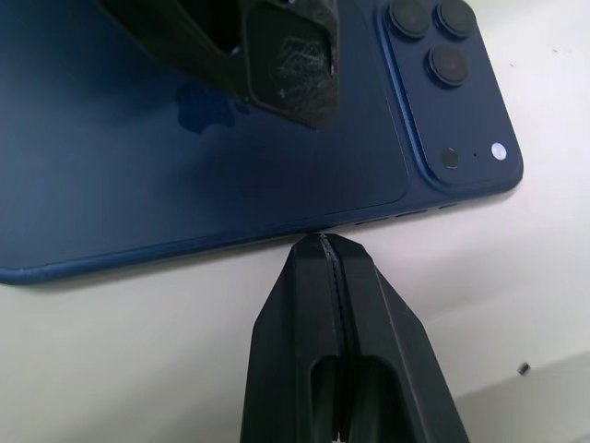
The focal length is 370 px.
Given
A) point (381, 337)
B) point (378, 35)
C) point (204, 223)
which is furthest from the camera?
point (378, 35)

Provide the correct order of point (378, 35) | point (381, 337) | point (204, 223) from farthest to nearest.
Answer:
point (378, 35)
point (204, 223)
point (381, 337)

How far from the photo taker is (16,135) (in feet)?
0.28

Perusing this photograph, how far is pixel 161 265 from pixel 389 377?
6.3 cm

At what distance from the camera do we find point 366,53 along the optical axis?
0.375ft

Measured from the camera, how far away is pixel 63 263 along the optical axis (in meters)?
0.08

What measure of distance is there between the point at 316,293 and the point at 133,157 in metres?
0.05

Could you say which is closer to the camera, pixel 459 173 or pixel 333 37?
pixel 333 37

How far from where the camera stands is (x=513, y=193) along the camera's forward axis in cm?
12.7

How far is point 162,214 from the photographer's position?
0.08 m

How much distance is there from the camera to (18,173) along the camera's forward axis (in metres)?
0.08

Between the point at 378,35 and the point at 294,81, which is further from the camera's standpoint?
the point at 378,35

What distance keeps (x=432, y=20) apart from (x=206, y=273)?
0.364 ft

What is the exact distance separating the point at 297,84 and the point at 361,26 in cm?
6.6

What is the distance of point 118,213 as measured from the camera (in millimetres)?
82

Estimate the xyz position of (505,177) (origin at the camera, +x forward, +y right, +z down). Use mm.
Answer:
(117, 70, -14)

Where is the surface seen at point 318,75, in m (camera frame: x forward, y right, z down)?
(0.066, 0.005, -0.027)

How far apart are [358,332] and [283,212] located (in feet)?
0.13

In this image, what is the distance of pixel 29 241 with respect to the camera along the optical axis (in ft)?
0.25

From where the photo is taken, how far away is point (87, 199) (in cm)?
8.1

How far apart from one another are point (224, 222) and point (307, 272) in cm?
2.4

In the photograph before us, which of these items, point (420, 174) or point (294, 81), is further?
point (420, 174)

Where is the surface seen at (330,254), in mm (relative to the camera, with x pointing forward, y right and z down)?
(80, 9, 7)
